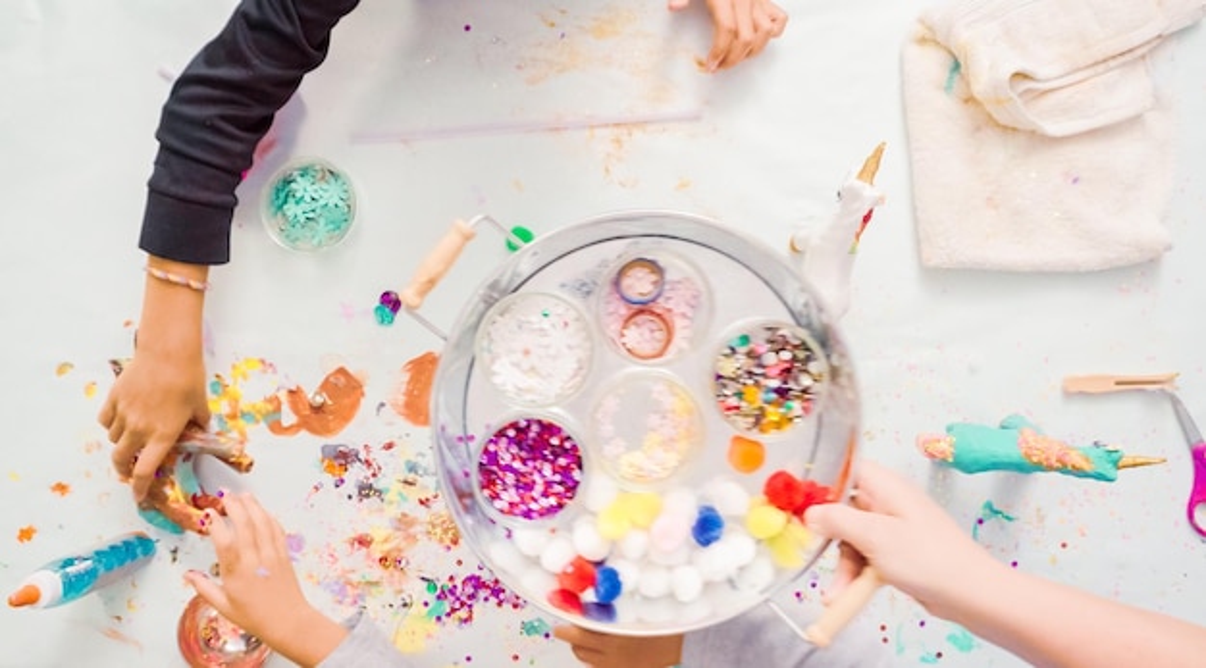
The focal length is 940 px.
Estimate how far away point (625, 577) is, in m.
0.731
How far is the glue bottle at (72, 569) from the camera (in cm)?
84.6
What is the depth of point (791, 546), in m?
0.706
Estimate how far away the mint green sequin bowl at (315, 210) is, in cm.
90.2
